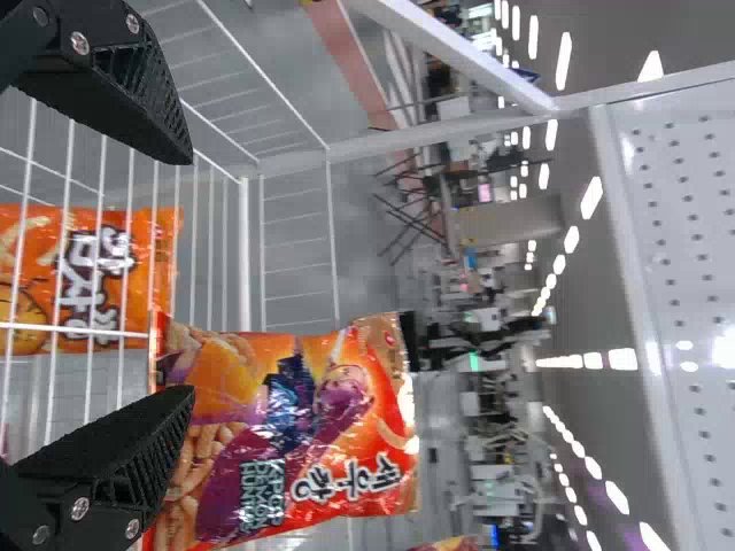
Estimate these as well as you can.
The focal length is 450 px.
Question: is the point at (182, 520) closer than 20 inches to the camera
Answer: yep

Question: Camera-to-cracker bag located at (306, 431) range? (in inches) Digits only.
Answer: 13.0

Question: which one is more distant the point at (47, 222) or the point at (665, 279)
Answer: point at (47, 222)

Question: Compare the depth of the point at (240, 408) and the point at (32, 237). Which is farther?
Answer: point at (32, 237)

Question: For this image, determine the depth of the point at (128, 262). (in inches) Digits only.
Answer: 18.0

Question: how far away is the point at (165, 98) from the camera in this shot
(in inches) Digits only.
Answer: 5.1

